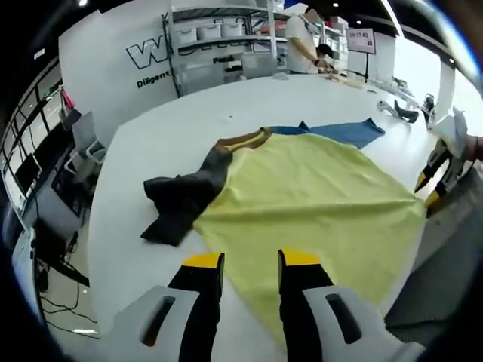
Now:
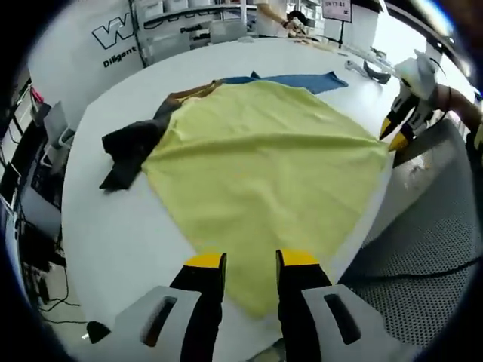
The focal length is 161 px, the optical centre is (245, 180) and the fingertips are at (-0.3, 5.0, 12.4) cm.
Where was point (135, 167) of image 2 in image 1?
[186, 223]
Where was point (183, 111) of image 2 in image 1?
[238, 167]
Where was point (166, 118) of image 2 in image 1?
[222, 175]
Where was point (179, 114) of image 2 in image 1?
[235, 169]
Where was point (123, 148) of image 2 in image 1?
[171, 201]
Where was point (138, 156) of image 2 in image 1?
[190, 213]
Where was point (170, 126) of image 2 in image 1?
[227, 184]
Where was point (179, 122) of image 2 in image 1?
[235, 178]
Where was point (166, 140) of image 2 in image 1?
[221, 198]
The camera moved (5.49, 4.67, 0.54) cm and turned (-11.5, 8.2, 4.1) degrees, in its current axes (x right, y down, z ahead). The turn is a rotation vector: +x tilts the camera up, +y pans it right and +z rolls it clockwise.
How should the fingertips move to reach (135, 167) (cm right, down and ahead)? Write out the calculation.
Same point in image 1: (186, 223)
Lens distortion: too large to triangulate
Estimated depth ≈ 19.2 cm
Right of the camera ≈ -15.9 cm
Down from the camera ≈ -2.0 cm
From the fingertips = (right, down, depth) - fingertips = (-15.9, -2.0, 19.2) - (-0.3, 5.0, 12.4) = (-15.6, -7.0, 6.8) cm
Between the fingers? no
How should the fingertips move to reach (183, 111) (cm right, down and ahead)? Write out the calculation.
Same point in image 1: (238, 167)
Lens distortion: too large to triangulate
Estimated depth ≈ 25.7 cm
Right of the camera ≈ -11.4 cm
Down from the camera ≈ -12.5 cm
From the fingertips = (right, down, depth) - fingertips = (-11.4, -12.5, 25.7) - (-0.3, 5.0, 12.4) = (-11.1, -17.5, 13.3) cm
Between the fingers? no
